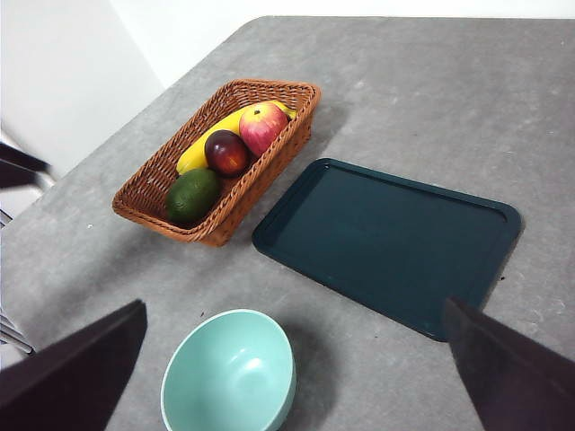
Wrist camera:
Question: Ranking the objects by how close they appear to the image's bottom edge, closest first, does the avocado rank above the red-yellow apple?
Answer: yes

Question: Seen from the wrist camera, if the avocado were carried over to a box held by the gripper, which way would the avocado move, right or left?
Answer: right

